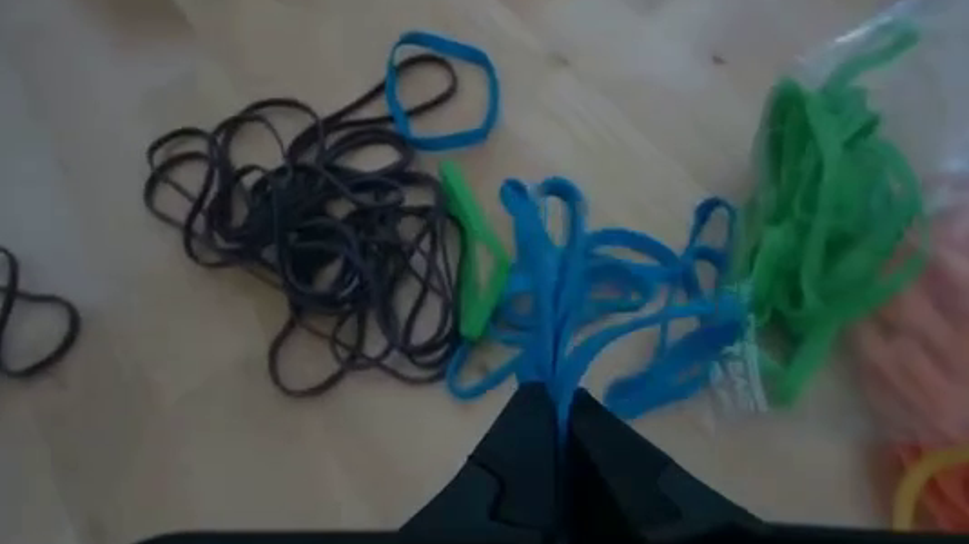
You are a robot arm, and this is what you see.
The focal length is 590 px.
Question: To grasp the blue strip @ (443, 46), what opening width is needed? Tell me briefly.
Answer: The breadth of the blue strip @ (443, 46) is about 51mm.

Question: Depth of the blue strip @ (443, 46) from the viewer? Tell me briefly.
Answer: Relative to the camera, the blue strip @ (443, 46) sits at a depth of 274mm.

